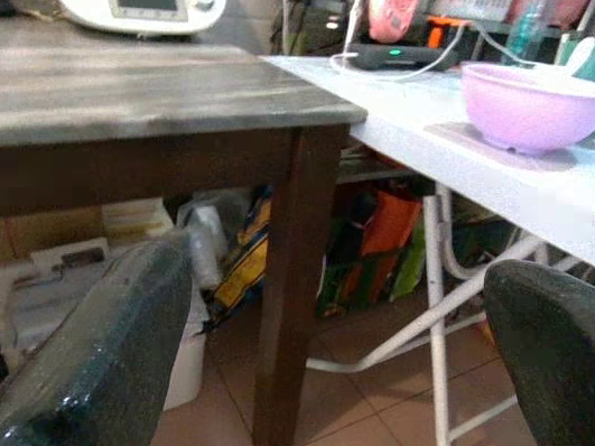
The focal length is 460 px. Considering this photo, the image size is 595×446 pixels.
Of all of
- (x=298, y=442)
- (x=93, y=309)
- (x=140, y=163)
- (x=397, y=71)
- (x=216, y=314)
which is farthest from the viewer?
(x=216, y=314)

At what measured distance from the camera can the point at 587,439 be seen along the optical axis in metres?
0.07

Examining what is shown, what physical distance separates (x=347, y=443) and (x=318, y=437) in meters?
0.06

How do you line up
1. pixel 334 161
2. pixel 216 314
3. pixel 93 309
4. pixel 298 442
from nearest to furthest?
pixel 93 309 < pixel 334 161 < pixel 298 442 < pixel 216 314

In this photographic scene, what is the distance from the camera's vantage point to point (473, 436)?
3.164 ft

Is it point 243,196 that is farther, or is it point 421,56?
point 243,196

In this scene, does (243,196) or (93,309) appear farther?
(243,196)

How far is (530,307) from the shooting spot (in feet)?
0.27

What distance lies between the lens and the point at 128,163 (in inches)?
17.01

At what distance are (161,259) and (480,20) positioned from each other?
1112 mm

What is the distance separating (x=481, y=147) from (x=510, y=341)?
1.267ft

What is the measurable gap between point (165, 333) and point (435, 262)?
2.453 feet

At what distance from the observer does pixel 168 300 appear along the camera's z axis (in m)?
0.08

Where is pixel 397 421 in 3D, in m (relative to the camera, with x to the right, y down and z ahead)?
(0.220, 0.439, 0.980)

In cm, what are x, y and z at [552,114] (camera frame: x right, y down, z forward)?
(21.9, -9.3, 38.7)

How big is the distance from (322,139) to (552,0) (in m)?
0.81

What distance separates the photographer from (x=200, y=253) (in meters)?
1.01

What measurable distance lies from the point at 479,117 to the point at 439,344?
1.543ft

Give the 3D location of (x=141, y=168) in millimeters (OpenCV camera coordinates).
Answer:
(-149, -52, 442)

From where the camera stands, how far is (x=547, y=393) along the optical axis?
3.00 inches

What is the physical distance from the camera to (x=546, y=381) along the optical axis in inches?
3.00

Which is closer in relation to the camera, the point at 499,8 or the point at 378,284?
the point at 499,8

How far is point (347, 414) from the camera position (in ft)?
3.23
